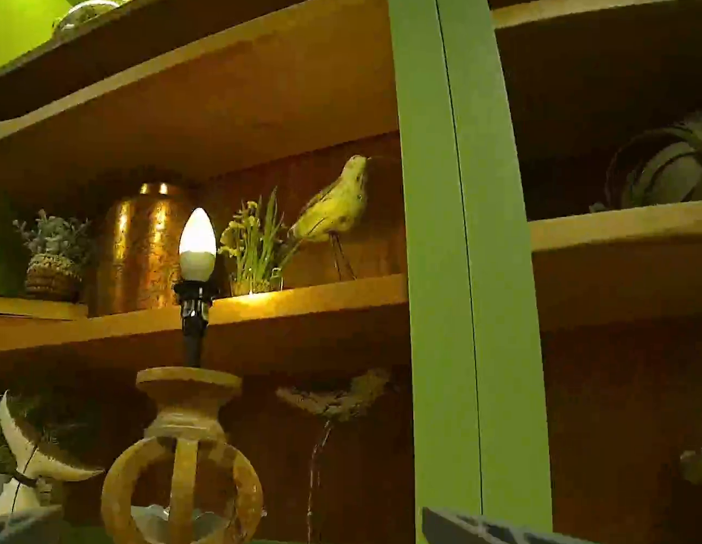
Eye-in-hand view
1. Could you check which is nearer to the camera, pixel (313, 144) or pixel (424, 192)? Answer in a sentence.
That would be pixel (424, 192).
2. How far does the camera sit from pixel (410, 55)? Tell me briefly.
About 0.580 meters.
3. I want to know how far pixel (665, 17) is from the camera. Tell me briefly.
Estimated at 0.565 meters.
